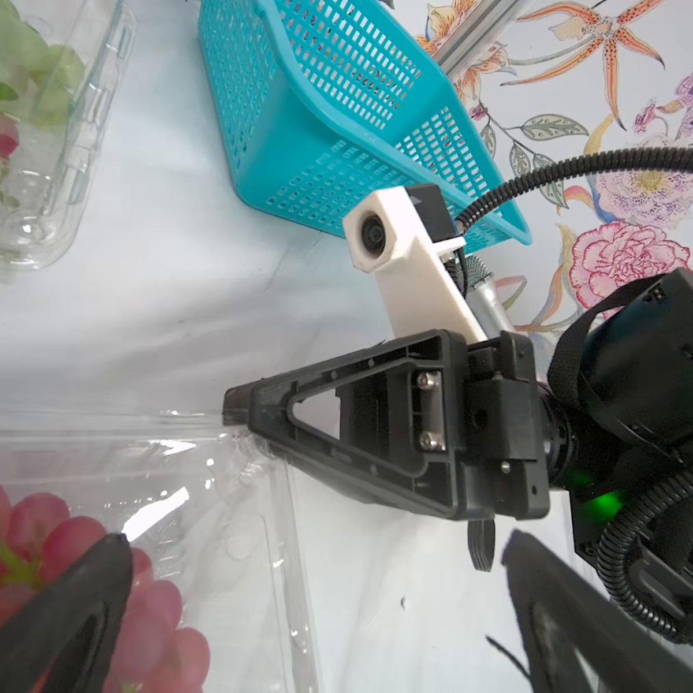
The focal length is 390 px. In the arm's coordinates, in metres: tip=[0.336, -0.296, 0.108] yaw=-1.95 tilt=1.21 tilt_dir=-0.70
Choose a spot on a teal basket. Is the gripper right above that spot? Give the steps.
Teal basket: pixel (307, 155)
Going straight down, the gripper lands at: (162, 588)
Gap right in the picture ≈ 0.011 m
Gap up in the picture ≈ 0.211 m
Picture right, in the arm's axes = (cos(yaw), sin(yaw)) = (cos(-1.95), sin(-1.95)) = (-0.370, -0.929)
Picture up, in the arm's axes = (-sin(yaw), cos(yaw)) = (0.929, -0.370)
Move = gap right × picture right + gap up × picture up = 0.011 × (-0.370, -0.929) + 0.211 × (0.929, -0.370) = (0.192, -0.088) m
Target = tip + move = (0.336, -0.296) + (0.192, -0.088) = (0.528, -0.384) m
Length of the move = √(0.192² + (-0.088)²) = 0.211 m
Lined up (within 0.02 m)? 0.211 ≥ 0.02, so no
